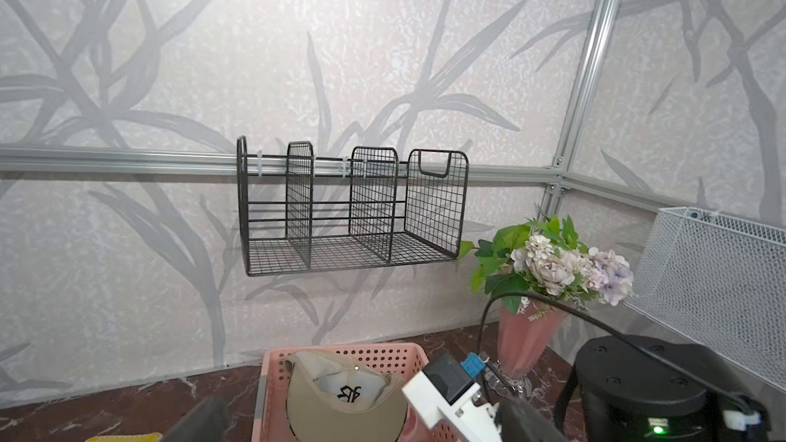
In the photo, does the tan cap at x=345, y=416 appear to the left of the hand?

Yes

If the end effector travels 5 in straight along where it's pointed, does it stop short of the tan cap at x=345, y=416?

Yes

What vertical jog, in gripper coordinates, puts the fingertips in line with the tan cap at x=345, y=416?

Down 13.6 in

